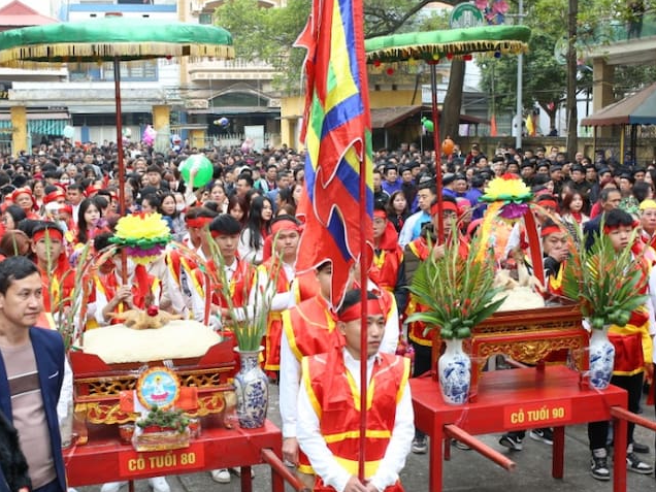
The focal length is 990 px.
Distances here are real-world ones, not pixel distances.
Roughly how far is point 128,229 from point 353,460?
1.84 meters

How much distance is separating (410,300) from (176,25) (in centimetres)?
288

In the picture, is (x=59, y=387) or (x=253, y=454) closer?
(x=59, y=387)

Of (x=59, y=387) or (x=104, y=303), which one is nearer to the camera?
(x=59, y=387)

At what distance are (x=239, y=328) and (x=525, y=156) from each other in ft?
53.7

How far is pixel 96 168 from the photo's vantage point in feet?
66.1

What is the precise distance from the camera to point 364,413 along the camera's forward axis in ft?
13.0

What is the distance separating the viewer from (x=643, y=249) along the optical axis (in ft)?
21.4

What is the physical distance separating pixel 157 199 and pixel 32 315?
681 cm

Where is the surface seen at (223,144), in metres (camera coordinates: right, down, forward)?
(-4.83, -4.66, 45.28)

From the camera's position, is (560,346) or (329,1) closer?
(329,1)

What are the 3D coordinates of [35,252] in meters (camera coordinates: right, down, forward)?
(-2.00, 0.04, 6.64)

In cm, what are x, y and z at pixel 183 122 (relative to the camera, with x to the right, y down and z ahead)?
(-693, -592, 4685)

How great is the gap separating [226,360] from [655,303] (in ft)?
8.40

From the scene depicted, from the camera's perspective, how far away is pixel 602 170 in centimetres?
1577

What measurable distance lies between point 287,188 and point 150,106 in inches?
1426

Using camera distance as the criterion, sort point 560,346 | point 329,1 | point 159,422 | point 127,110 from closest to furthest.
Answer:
point 329,1
point 159,422
point 560,346
point 127,110

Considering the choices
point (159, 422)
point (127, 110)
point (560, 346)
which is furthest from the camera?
point (127, 110)

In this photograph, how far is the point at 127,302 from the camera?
18.8ft

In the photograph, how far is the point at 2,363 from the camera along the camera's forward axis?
385 centimetres

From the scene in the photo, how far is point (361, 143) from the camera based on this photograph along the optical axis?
3758 mm

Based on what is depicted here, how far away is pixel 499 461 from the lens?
3.98m

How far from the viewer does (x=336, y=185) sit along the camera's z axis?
387 cm
